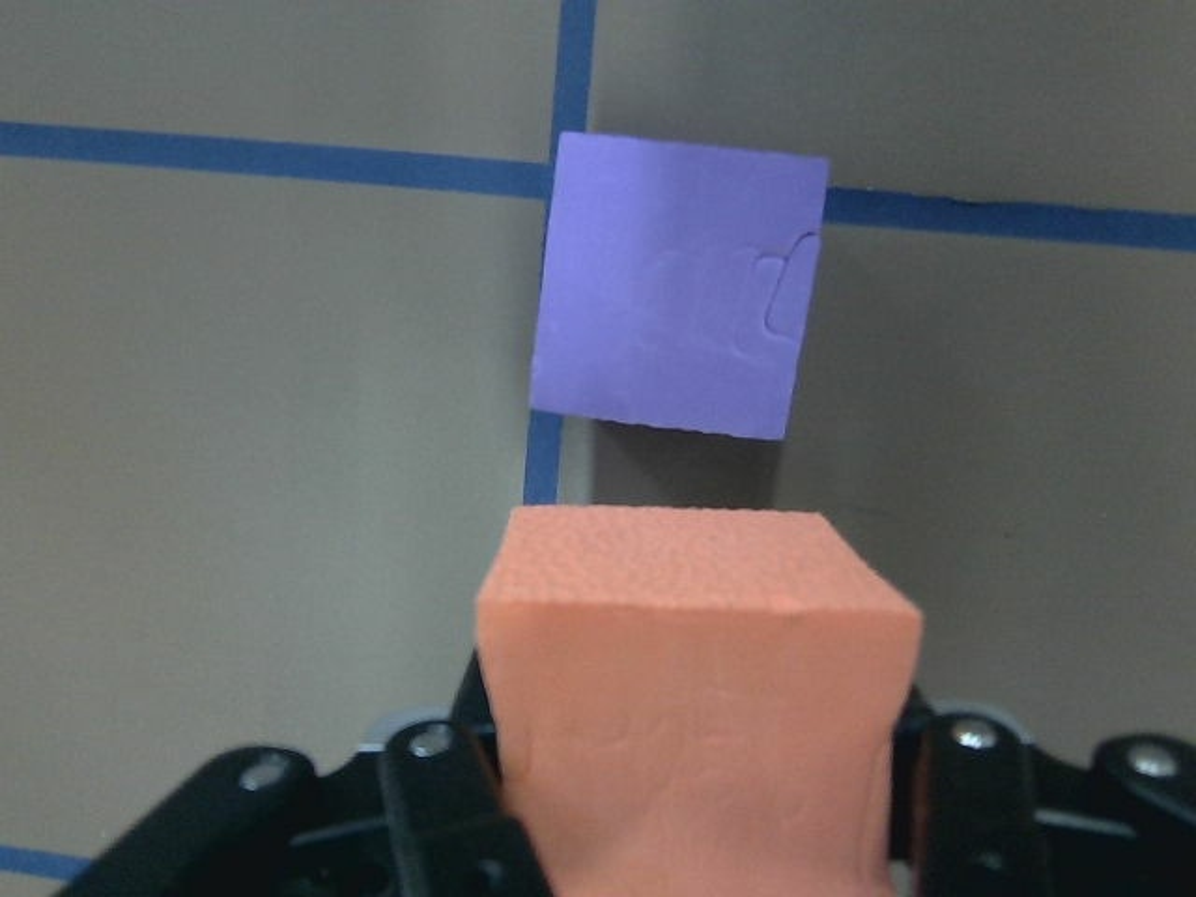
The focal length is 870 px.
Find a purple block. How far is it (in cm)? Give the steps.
Position in the image: (683, 247)
Opposite edges: (661, 427), (694, 146)
Apparent span = sqrt((694 - 661)^2 + (427 - 146)^2) = 283 px
True span: about 6.0 cm
Distance from the camera = focal length * true span / apparent span = 870 * 6.0 / 283 = 18.4 cm
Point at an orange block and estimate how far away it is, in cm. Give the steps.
Position in the image: (699, 671)
Opposite edges: (492, 701), (901, 701)
Apparent span = 901 - 492 = 409 px
True span: about 5.5 cm
Distance from the camera = focal length * true span / apparent span = 870 * 5.5 / 409 = 11.7 cm
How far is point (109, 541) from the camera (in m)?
0.274
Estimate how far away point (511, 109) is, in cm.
24.4
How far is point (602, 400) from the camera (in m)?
0.194
